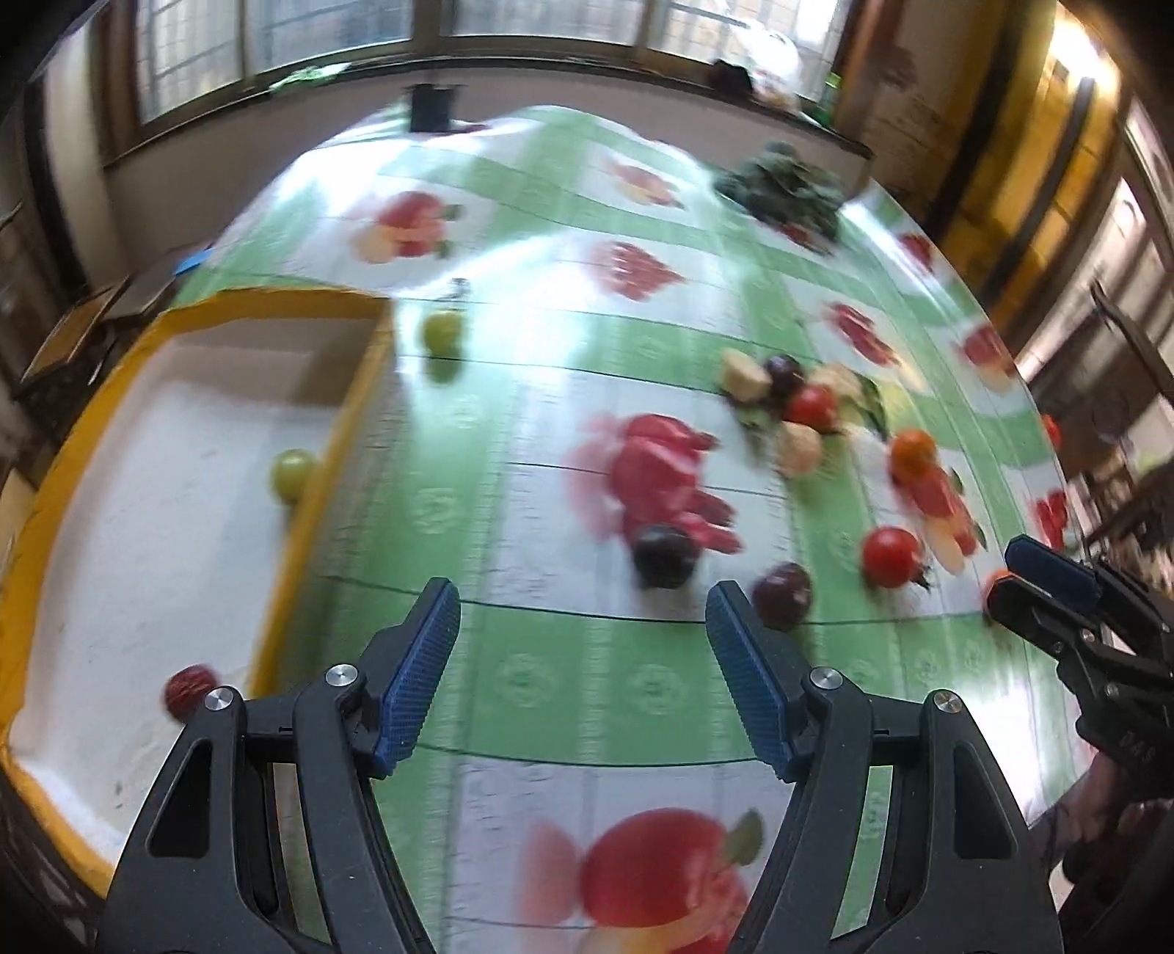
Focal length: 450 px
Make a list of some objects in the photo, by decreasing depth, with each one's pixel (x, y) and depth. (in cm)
beige garlic clove: [846, 386]; 26.4 cm
dark purple round fruit: [787, 376]; 24.6 cm
beige garlic clove: [742, 378]; 24.0 cm
red cherry tomato: [815, 406]; 22.9 cm
beige garlic clove: [798, 447]; 21.3 cm
red cherry tomato: [892, 557]; 18.0 cm
dark purple round fruit: [664, 556]; 17.0 cm
dark purple round fruit: [782, 599]; 16.3 cm

